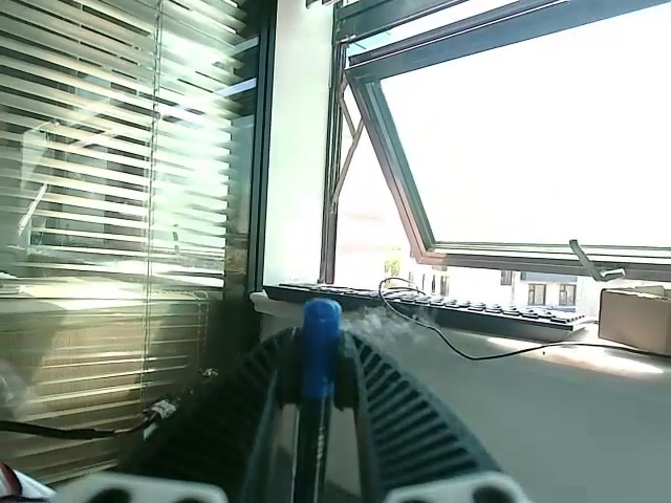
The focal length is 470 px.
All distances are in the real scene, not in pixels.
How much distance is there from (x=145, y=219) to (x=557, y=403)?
1.993 feet

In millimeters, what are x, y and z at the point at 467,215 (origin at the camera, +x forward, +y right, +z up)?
(970, 244, 75)

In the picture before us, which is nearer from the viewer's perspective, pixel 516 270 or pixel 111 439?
pixel 111 439

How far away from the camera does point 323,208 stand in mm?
962

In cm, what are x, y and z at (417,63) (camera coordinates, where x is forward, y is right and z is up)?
(86.3, 12.6, 34.4)

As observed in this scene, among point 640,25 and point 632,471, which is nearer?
point 632,471

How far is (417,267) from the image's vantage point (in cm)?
105.8

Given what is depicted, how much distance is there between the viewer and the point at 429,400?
0.099 m

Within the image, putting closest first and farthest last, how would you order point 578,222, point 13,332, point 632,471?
point 632,471, point 13,332, point 578,222

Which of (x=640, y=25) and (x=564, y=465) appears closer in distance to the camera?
(x=564, y=465)

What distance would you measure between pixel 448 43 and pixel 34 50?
618 mm

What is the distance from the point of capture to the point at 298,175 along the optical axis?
2.997ft

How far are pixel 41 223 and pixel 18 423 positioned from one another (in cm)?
26.3

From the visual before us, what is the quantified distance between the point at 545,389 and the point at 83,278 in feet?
2.002

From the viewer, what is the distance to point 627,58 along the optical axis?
66.8 cm

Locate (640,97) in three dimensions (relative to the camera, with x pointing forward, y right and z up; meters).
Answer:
(0.681, 0.419, 0.222)

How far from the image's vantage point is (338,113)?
96.1 cm

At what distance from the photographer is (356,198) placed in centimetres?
101.8

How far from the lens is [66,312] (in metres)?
0.656

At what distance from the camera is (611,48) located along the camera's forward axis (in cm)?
67.6

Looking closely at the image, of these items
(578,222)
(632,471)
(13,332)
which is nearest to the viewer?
(632,471)

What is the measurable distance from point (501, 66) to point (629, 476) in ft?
2.081

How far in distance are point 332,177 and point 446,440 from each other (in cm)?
90.4
